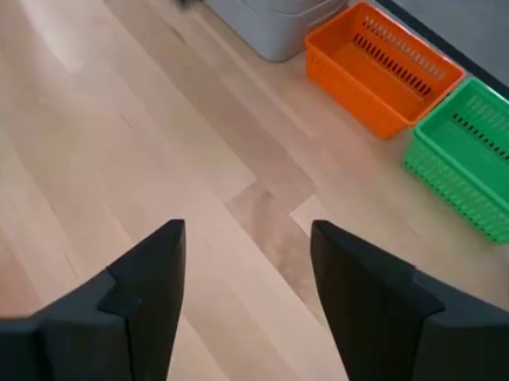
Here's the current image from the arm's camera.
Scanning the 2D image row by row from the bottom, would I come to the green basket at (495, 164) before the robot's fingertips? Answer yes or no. No.
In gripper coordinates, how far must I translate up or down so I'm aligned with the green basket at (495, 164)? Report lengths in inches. Down 3.4 in.
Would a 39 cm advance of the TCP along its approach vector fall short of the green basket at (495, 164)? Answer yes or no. No.
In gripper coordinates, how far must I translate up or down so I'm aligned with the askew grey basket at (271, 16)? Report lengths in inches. Up 2.7 in.
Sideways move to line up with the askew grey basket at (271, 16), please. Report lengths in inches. Right 1.8 in.
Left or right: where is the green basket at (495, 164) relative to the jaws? Right.
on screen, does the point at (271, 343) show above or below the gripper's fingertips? Below.
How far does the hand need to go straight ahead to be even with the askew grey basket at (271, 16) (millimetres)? 369 mm.
